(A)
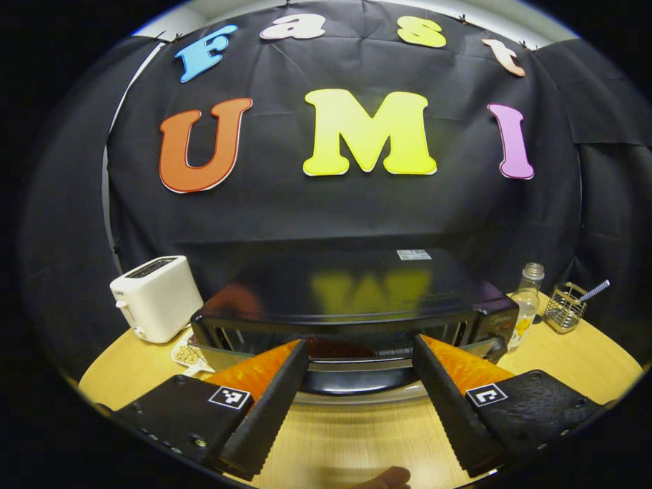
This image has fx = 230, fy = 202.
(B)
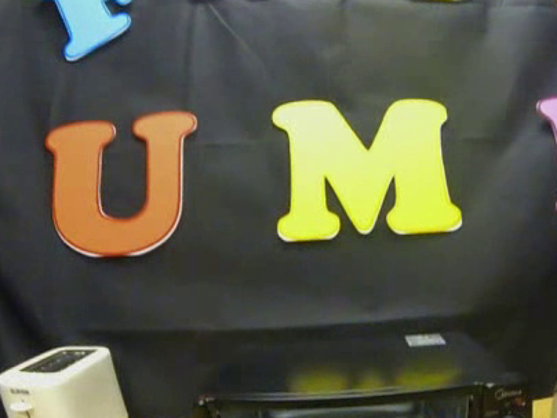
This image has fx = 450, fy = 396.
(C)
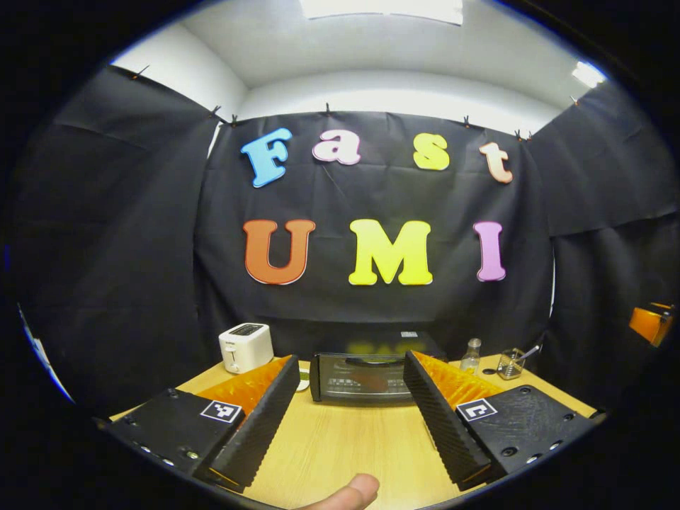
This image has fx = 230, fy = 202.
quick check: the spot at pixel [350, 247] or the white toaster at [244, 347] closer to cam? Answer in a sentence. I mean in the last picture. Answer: Between the spot at pixel [350, 247] and the white toaster at [244, 347], the one that comes first in depth is the white toaster at [244, 347].
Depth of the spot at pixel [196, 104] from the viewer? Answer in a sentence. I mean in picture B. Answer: From where the picture was taken, the spot at pixel [196, 104] is about 0.807 meters away.
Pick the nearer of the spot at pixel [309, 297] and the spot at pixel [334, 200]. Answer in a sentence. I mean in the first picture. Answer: Depth-wise, of the spot at pixel [309, 297] and the spot at pixel [334, 200], the nearer is the spot at pixel [309, 297].
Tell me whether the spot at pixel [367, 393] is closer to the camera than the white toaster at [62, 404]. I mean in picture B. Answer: yes
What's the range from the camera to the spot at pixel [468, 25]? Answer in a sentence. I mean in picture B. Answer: From where the picture was taken, the spot at pixel [468, 25] is about 0.816 meters away.
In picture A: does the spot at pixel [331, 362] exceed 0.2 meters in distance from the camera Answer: no
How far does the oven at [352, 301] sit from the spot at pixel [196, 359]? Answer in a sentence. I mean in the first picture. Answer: The distance of the spot at pixel [196, 359] from the oven at [352, 301] is about 0.328 meters.
